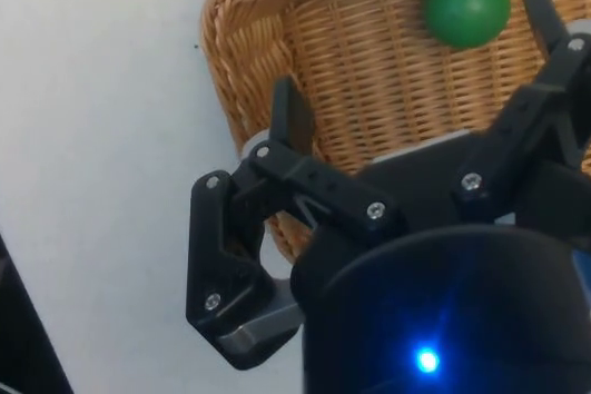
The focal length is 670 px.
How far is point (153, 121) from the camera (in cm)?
43.6
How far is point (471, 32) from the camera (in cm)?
34.4
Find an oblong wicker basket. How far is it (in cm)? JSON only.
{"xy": [335, 39], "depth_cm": 37.9}
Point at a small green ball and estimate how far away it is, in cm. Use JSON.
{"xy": [466, 5], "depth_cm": 33.7}
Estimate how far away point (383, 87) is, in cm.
38.9
